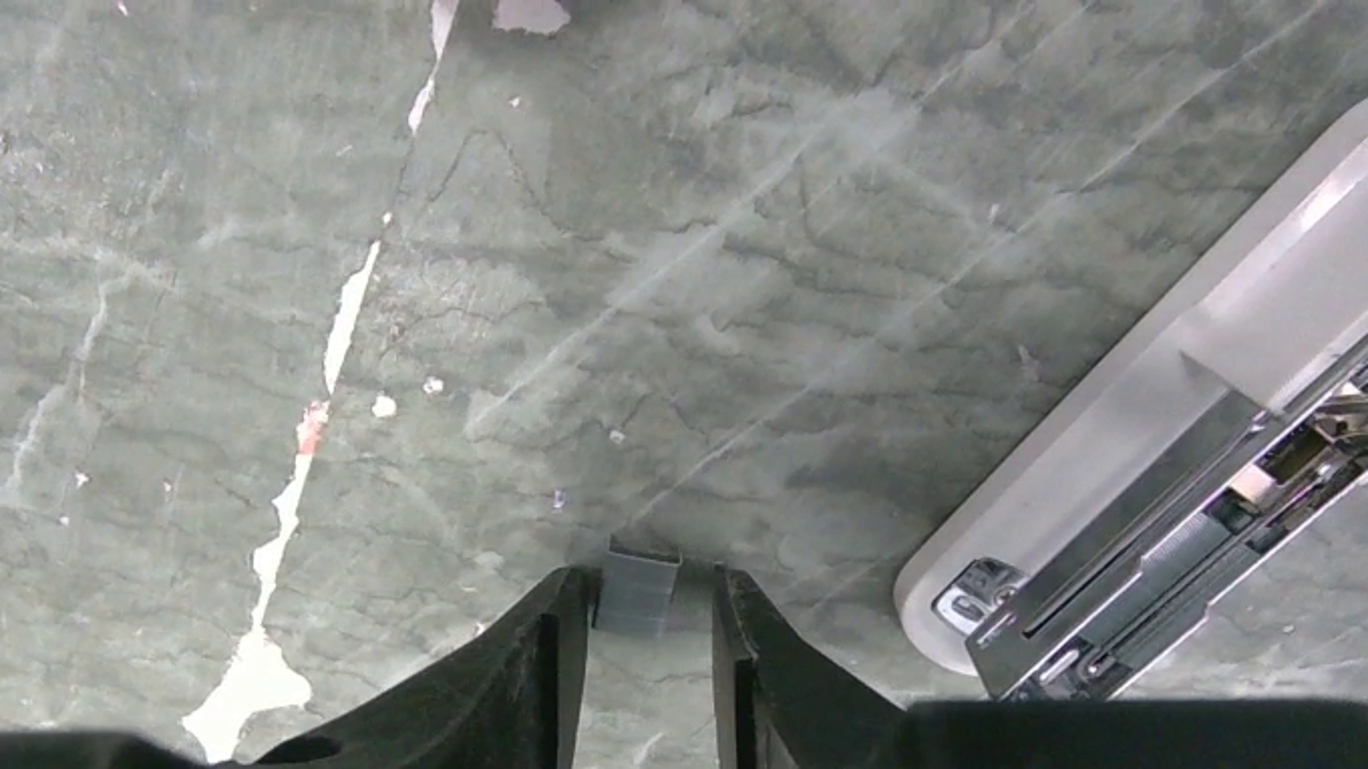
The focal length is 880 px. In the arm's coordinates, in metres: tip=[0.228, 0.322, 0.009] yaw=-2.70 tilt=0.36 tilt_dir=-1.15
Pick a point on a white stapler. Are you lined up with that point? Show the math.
White stapler: at (1320, 353)
Spot straight below the gripper: (648, 578)
Error right in the picture: about 0.083 m
Error up in the picture: about 0.051 m
Picture right, in the arm's axes = (cos(yaw), sin(yaw)) = (cos(-2.70), sin(-2.70)) = (-0.904, -0.427)
Picture up, in the arm's axes = (-sin(yaw), cos(yaw)) = (0.427, -0.904)
Move = error right * picture right + error up * picture up = 0.083 * (-0.904, -0.427) + 0.051 * (0.427, -0.904) = (-0.053, -0.082) m
Target = tip + move = (0.228, 0.322) + (-0.053, -0.082) = (0.175, 0.240) m
Distance to move = sqrt((-0.053)^2 + (-0.082)^2) = 0.098 m
Lined up (within 0.02 m)? 0.098 >= 0.02, so no
